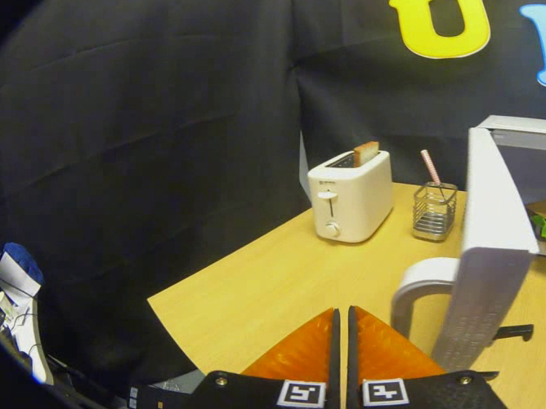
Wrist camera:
> Give the depth of the wooden table near <274, 285> relative to the camera. [cm] Answer in JSON.
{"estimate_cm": 44.9}
> Give the depth of the point at <178, 250> relative to the camera. [cm] Answer in JSON.
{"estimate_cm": 80.8}
> Give the depth of the white toaster near <350, 196> relative to the camera. [cm] Answer in JSON.
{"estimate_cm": 46.1}
> Give the depth of the point at <282, 154> relative to the camera. [cm] Answer in JSON.
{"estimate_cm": 97.2}
> Give the depth of the point at <355, 140> relative to the camera. [cm] Answer in JSON.
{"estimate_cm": 87.8}
